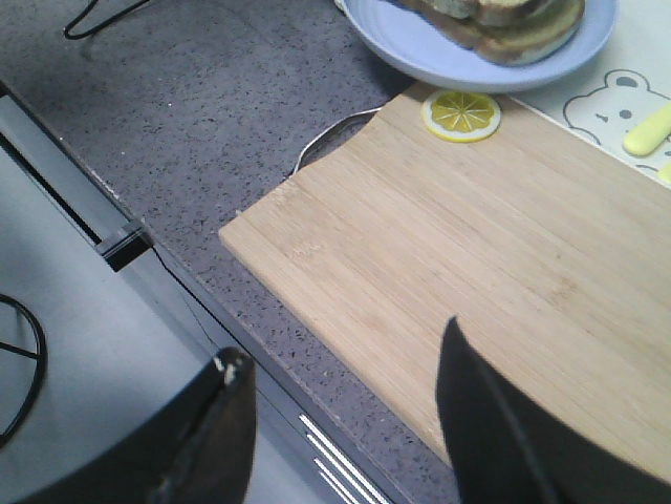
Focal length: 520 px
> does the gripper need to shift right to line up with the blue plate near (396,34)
yes
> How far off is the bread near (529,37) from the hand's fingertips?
371 millimetres
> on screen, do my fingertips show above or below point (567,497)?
above
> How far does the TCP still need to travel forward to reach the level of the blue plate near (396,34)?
376 millimetres
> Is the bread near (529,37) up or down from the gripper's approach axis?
up
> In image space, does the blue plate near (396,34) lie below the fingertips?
no
